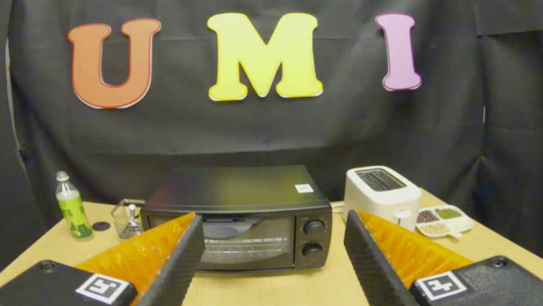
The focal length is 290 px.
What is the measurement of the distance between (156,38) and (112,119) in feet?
1.026

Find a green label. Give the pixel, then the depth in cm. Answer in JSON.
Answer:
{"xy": [73, 207], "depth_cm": 55.5}

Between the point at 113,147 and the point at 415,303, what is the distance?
35.14 inches

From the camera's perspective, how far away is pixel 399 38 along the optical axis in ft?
2.775

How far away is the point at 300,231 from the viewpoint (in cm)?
48.7

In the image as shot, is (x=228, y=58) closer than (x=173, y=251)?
No

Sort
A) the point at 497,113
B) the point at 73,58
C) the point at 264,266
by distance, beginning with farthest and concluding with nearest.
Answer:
the point at 497,113
the point at 73,58
the point at 264,266

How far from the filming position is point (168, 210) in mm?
456

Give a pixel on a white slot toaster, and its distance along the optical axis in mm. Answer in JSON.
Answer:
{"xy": [381, 192], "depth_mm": 570}

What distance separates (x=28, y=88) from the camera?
69.3cm

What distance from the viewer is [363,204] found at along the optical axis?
58.5 cm

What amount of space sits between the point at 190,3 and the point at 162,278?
36.17 inches

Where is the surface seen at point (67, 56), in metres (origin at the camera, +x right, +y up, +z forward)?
(-0.666, 0.325, 0.719)

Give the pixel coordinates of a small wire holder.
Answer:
(127, 216)

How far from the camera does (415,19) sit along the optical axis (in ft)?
2.791

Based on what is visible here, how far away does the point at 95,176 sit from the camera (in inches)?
31.64

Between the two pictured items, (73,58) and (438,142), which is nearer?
(73,58)

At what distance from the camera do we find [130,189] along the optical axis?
2.718ft

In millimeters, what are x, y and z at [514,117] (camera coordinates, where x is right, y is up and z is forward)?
(916, 104, 806)

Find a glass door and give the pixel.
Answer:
(251, 231)

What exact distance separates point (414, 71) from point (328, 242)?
28.56 inches
